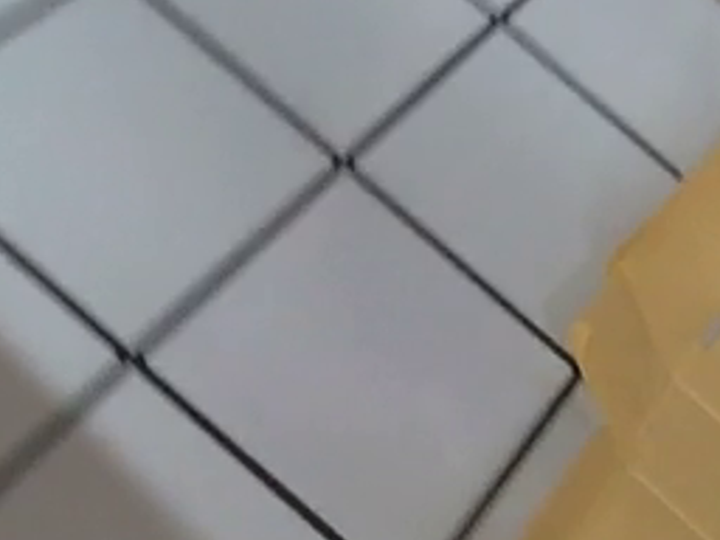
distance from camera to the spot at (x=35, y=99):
328 mm
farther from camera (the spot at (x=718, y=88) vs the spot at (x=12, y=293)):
the spot at (x=718, y=88)
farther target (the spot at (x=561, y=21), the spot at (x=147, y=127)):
the spot at (x=561, y=21)
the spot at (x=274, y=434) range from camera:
301 mm
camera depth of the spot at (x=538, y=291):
359 mm
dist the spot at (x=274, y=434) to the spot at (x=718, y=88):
245 mm
